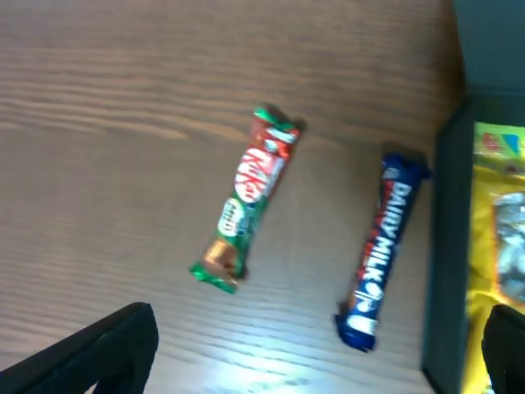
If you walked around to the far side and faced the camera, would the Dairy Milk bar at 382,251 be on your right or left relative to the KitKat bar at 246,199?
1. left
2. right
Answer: 1.
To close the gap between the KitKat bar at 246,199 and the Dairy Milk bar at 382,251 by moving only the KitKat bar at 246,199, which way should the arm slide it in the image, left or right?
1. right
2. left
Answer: 1.
